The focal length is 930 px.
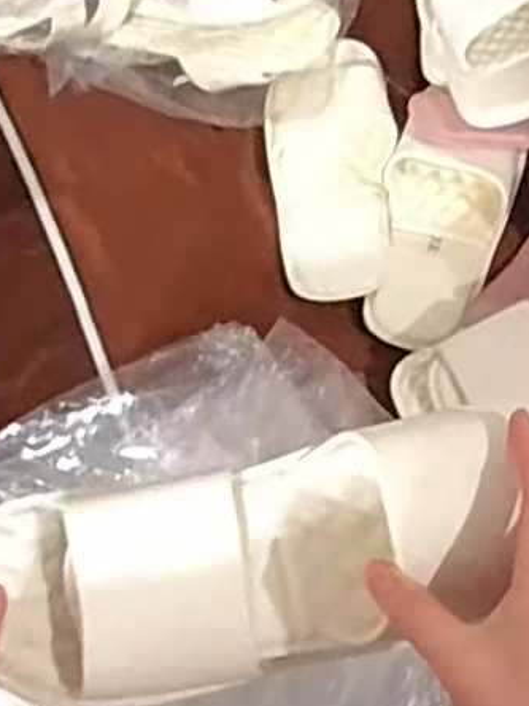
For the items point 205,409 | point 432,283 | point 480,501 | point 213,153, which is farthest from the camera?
point 213,153

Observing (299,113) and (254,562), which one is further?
(299,113)

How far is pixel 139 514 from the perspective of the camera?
430 millimetres

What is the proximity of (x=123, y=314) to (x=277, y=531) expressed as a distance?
1.324ft

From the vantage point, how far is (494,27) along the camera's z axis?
76.3cm

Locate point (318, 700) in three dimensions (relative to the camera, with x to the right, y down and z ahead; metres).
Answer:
(0.035, 0.224, 0.588)

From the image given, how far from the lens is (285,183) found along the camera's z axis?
817 mm

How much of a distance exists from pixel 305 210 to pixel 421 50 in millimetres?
199

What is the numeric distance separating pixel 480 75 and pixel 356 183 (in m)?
0.13

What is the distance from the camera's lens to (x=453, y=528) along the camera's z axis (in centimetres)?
39.9

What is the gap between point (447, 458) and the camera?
41.1cm

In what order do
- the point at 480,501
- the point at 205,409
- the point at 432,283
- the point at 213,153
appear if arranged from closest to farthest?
the point at 480,501 < the point at 205,409 < the point at 432,283 < the point at 213,153

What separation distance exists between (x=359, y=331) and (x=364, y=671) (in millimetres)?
282

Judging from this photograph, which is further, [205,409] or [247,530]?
[205,409]

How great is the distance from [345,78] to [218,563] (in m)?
0.53

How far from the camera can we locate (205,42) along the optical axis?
2.760 ft

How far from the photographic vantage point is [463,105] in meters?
0.78

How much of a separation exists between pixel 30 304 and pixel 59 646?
1.430 ft

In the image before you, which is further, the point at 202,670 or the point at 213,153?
the point at 213,153

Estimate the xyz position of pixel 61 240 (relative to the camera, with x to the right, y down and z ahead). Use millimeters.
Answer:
(-175, -95, 838)

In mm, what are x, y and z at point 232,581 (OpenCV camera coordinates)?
(-14, 106, 428)

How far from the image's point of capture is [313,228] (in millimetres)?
797

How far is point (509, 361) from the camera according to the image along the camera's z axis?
68.4 cm
